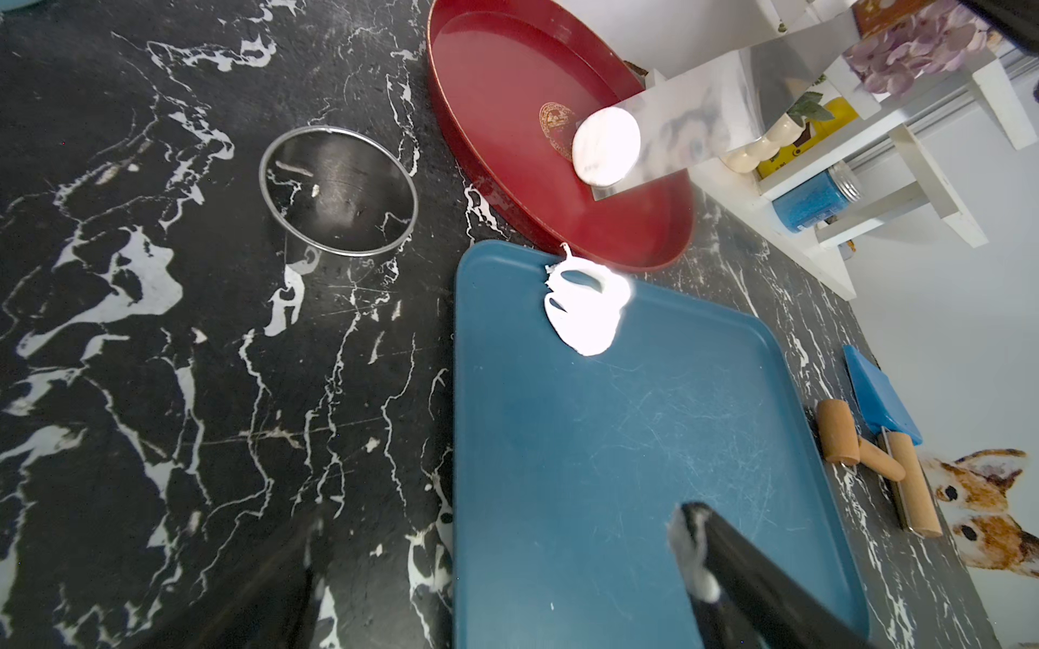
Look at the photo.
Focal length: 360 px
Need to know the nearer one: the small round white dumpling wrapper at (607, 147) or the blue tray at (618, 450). The blue tray.
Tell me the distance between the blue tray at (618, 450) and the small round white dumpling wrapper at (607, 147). About 24.1cm.
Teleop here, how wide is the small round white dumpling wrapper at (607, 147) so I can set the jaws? About 6.0cm.
